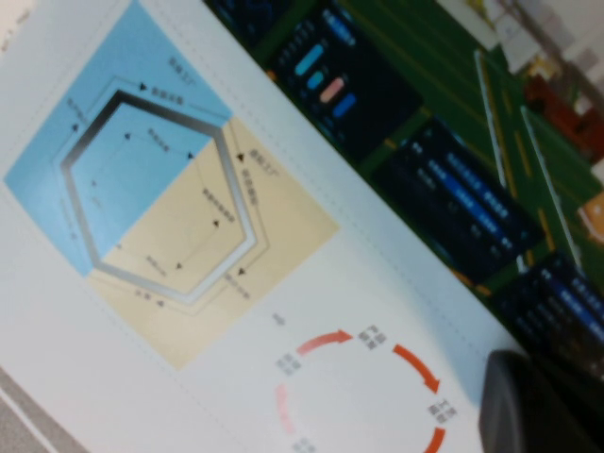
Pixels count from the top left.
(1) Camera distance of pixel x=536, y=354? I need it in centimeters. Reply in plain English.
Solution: From the lens, pixel x=536, y=354 is about 11.9 centimetres away.
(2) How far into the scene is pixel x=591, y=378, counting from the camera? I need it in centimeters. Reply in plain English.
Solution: From the viewpoint of this photo, pixel x=591, y=378 is 10.0 centimetres away.
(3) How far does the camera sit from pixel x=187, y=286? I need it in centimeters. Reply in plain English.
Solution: Along the camera's viewing axis, pixel x=187, y=286 is 14.3 centimetres out.
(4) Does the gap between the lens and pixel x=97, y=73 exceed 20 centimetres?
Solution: no
